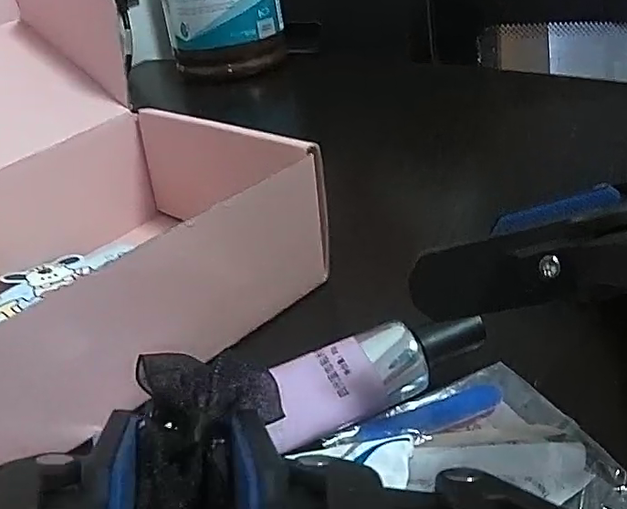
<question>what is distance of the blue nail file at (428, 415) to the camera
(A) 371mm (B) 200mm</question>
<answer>(B) 200mm</answer>
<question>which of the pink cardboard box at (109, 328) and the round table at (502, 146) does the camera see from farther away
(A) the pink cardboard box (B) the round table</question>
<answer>(B) the round table</answer>
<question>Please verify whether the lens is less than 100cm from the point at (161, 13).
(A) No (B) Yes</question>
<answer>(B) Yes</answer>
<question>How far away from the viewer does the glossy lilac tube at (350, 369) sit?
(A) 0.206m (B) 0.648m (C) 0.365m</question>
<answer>(A) 0.206m</answer>
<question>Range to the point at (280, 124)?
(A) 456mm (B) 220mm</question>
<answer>(A) 456mm</answer>
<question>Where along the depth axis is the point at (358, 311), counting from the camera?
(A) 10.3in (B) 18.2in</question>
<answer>(A) 10.3in</answer>
